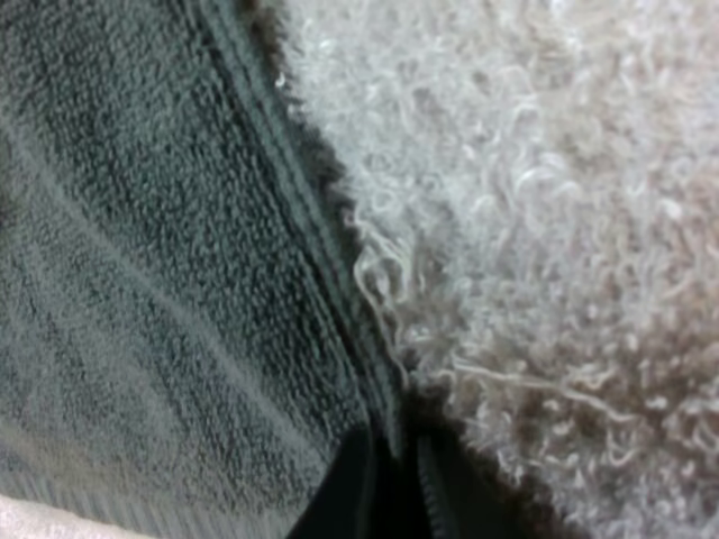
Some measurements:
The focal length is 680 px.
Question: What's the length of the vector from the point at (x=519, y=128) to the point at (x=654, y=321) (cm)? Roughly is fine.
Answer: 3 centimetres

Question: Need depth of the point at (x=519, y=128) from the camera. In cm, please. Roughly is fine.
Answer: 9 centimetres

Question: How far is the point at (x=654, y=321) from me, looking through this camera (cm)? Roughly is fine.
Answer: 9 centimetres

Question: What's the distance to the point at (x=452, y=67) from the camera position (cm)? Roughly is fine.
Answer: 9 centimetres

